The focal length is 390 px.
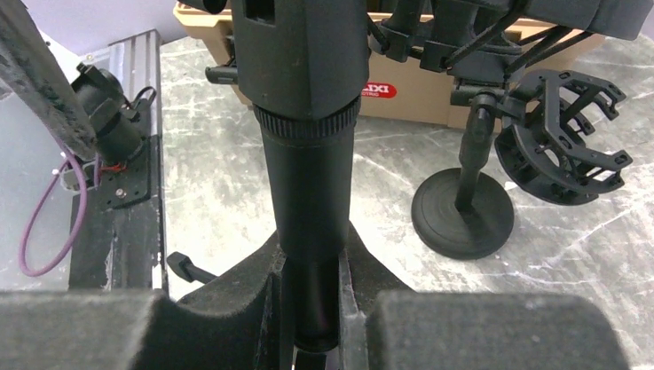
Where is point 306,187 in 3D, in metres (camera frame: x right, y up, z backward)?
(-0.004, -0.001, -0.083)

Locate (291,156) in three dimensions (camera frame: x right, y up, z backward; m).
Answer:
(-0.007, 0.006, -0.077)

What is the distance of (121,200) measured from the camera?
529 mm

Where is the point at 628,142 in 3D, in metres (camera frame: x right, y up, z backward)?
(0.355, 0.050, -0.442)

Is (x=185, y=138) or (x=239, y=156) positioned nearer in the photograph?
(x=239, y=156)

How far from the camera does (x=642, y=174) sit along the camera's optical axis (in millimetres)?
420

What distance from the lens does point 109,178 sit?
1.818 ft

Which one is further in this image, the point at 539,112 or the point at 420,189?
the point at 420,189

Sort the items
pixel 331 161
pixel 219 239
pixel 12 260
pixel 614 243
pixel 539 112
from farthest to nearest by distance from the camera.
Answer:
pixel 12 260
pixel 219 239
pixel 614 243
pixel 539 112
pixel 331 161

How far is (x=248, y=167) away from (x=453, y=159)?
10.57 inches

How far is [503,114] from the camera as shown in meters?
0.283

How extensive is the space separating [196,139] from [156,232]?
151 mm

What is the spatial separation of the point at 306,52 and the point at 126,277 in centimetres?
49.1

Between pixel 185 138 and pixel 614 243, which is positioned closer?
pixel 614 243

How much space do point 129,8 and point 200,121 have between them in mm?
305

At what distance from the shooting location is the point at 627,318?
351mm

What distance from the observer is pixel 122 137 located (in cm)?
53.9

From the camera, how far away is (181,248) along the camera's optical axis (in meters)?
0.481

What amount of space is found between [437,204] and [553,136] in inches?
7.43

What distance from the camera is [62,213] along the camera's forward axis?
21.33 inches

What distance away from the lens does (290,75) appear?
0.066m

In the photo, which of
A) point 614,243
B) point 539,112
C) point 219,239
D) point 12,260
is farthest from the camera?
point 12,260
